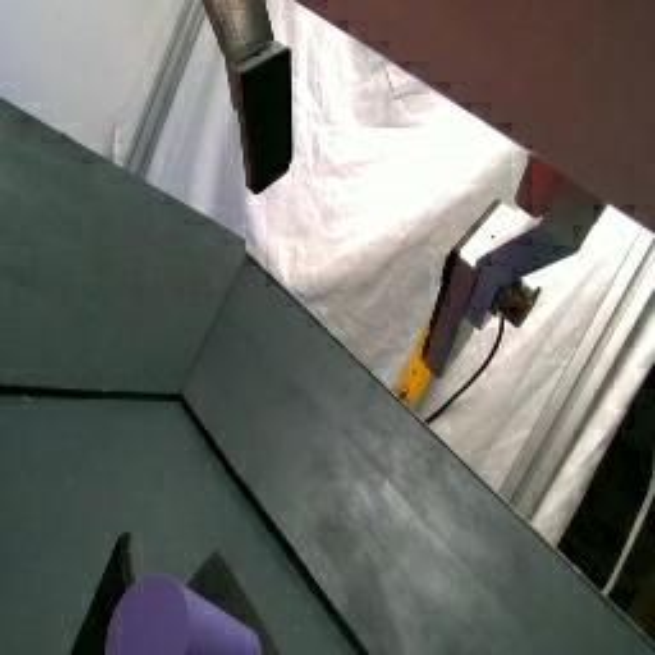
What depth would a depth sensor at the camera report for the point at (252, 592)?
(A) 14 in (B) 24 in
A
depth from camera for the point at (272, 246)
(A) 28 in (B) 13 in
A
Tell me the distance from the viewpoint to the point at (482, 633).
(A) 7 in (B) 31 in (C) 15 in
C
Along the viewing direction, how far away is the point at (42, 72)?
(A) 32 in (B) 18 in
A
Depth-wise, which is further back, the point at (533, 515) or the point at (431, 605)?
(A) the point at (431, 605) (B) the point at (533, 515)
B
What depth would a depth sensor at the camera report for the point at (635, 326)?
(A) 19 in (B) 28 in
A
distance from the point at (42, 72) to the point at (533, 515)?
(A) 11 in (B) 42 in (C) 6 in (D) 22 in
B
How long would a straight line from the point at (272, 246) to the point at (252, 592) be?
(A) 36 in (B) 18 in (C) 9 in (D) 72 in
B
